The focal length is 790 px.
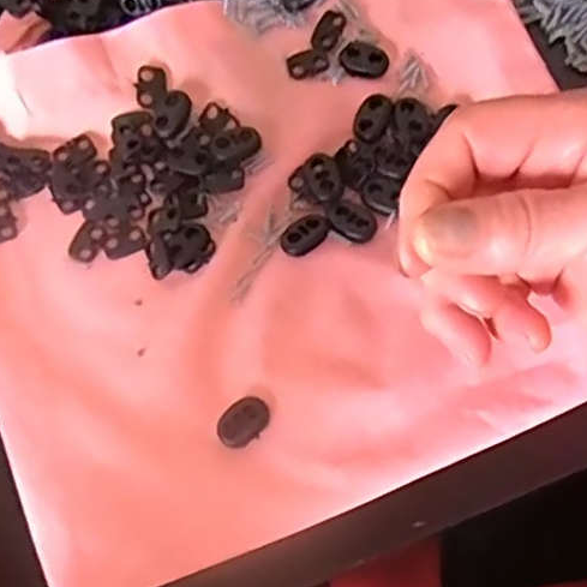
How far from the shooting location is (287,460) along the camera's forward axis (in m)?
0.307

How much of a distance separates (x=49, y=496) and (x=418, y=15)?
0.871 feet

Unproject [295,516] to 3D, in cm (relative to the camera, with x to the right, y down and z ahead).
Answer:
(0.1, 8.6, 29.8)

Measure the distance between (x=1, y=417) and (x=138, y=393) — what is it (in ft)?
0.178

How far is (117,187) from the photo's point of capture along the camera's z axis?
1.187ft

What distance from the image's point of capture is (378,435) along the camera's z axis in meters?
0.305

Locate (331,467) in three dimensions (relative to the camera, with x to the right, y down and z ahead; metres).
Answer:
(0.015, 0.068, 0.303)

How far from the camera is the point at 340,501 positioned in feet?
0.974

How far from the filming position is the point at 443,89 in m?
0.365

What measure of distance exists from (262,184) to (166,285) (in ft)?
0.198

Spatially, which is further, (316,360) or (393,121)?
(393,121)

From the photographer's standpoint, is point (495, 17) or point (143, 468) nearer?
point (143, 468)

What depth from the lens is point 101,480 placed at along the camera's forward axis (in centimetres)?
30.9

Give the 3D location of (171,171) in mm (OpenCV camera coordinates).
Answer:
(-53, -52, 359)

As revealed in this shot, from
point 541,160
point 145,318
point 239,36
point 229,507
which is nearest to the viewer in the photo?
point 541,160

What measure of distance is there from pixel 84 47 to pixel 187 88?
0.156ft

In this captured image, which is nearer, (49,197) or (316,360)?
(316,360)

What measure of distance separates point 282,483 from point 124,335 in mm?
92

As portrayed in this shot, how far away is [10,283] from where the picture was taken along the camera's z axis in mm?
348

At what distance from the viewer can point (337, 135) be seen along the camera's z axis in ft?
1.182

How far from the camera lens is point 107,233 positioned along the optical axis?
0.355m

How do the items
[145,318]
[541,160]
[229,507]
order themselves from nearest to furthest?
[541,160]
[229,507]
[145,318]

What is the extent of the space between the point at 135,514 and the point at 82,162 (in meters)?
0.159
